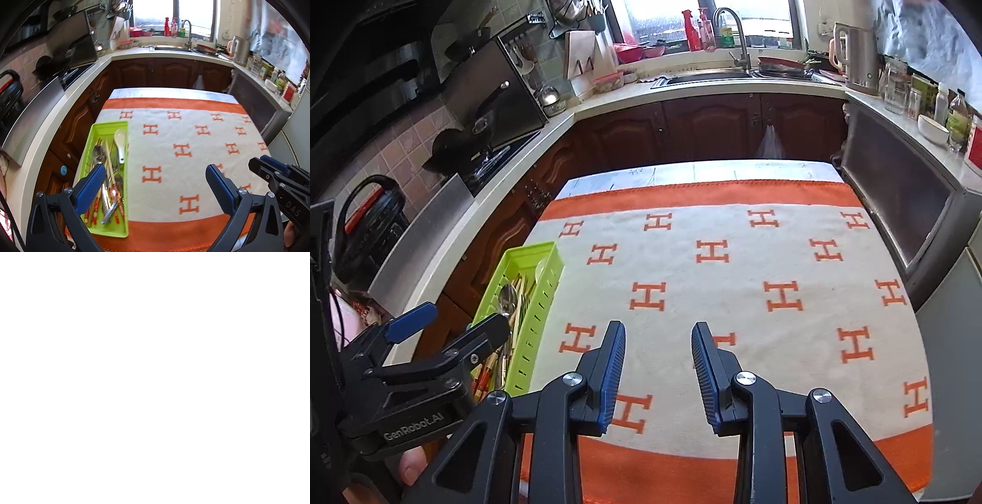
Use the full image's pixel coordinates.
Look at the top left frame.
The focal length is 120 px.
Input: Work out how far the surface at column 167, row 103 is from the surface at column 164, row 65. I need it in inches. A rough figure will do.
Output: 23 inches.
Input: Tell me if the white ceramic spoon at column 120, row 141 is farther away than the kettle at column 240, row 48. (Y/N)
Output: N.
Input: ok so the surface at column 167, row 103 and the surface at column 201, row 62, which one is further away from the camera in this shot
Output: The surface at column 201, row 62.
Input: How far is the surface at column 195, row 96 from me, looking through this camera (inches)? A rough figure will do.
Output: 21 inches.
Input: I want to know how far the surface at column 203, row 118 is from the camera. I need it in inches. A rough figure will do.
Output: 16 inches.
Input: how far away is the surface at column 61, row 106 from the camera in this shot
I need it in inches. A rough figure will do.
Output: 13 inches.
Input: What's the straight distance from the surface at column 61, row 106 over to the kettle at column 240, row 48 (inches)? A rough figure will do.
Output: 55 inches.
